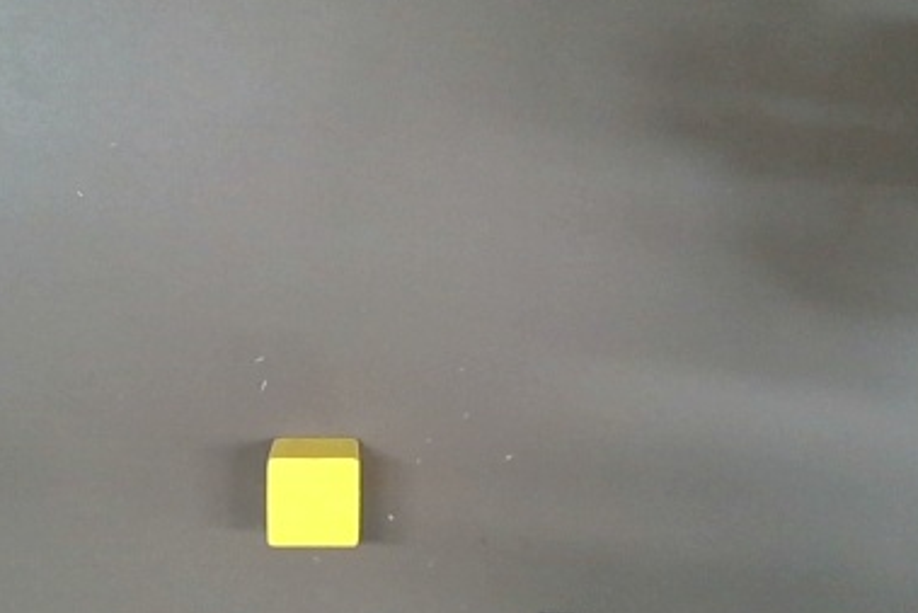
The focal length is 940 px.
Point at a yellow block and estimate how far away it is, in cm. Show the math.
Location: (311, 473)
Edge pixels: (313, 439), (313, 546)
Apparent size = 546 - 439 = 107 px
True size: about 5.7 cm
Depth = focal length * true size / apparent size = 940 * 5.7 / 107 = 50.1 cm
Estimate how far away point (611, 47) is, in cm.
52.4
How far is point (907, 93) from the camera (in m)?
0.519
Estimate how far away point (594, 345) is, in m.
0.540
